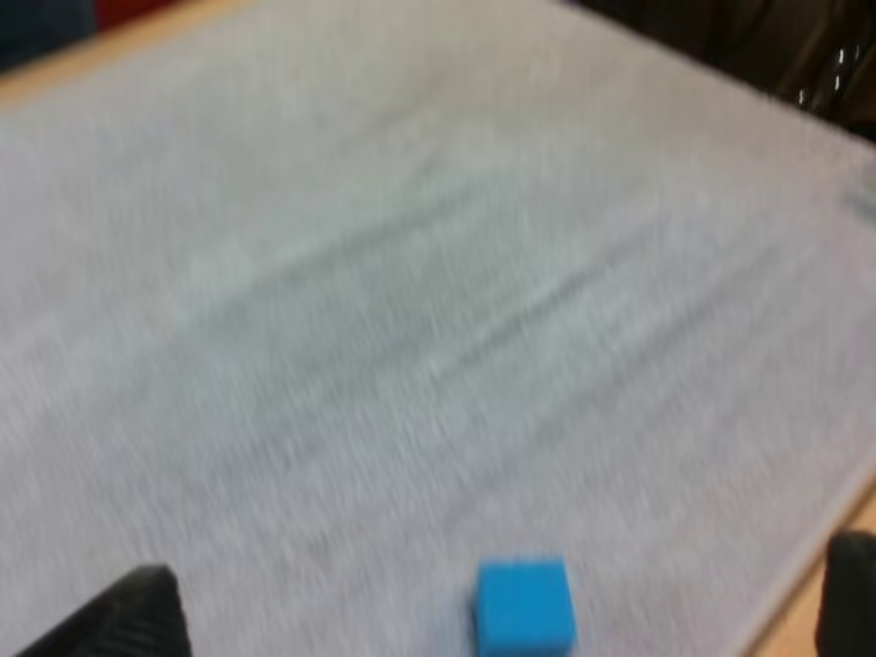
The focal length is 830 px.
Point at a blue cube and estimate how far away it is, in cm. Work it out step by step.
Location: (524, 615)
Edges: (475, 609), (572, 609)
Size in the image = 572 − 475 = 97 px
True size ≈ 4.4 cm
Depth = focal length × true size / size in the image = 830 × 4.4 / 97 = 37.6 cm
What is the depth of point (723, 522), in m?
0.45
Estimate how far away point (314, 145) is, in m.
0.65
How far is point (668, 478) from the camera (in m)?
0.47
